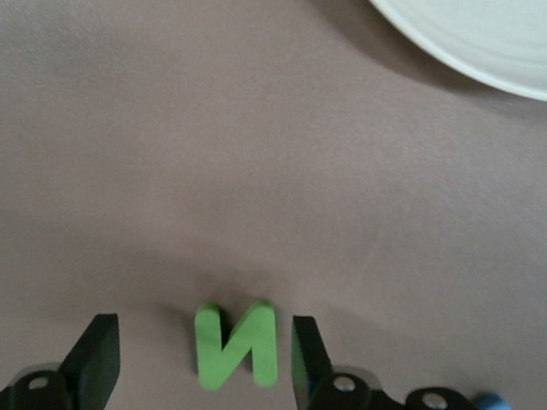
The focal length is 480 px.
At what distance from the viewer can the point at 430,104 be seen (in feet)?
0.572

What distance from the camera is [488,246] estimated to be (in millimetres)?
188

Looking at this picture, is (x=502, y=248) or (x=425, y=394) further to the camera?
(x=502, y=248)

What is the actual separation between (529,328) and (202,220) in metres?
0.134

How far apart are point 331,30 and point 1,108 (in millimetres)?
120

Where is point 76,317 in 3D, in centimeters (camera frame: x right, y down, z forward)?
(-7.5, 4.3, 17.7)

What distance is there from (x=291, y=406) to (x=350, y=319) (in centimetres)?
4.3

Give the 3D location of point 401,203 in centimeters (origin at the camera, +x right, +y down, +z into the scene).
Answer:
(4.7, -0.1, 18.1)

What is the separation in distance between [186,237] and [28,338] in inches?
2.85

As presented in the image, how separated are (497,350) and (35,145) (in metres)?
0.193

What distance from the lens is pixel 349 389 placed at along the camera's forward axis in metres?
0.116

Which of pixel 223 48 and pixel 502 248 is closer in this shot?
pixel 223 48

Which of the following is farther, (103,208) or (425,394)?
(103,208)

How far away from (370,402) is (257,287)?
0.242 feet

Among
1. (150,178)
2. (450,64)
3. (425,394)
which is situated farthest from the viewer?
(150,178)

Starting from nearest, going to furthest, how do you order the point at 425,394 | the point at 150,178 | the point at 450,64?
the point at 425,394 → the point at 450,64 → the point at 150,178

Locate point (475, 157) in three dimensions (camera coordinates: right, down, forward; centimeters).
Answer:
(7.4, -1.8, 18.0)

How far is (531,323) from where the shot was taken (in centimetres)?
19.6

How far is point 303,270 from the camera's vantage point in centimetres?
18.3

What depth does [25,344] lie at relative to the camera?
0.177 m

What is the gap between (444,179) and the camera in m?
0.181

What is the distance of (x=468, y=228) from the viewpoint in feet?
0.609

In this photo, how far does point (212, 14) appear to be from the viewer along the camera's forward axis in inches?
6.30
